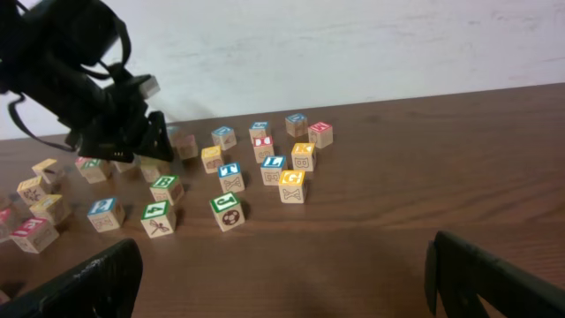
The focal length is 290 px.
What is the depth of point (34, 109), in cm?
66.5
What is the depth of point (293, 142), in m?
0.491
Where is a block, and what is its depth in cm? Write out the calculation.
Pixel: (226, 204)
Edges: (221, 196), (234, 226)
Span in pixels = √((234 - 221)² + (226 - 196)²) = 33 px
Actual span ≈ 3.8 cm
Depth = focal length · actual span / span in pixels = 290 · 3.8 / 33 = 33.4 cm
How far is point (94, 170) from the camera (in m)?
0.461
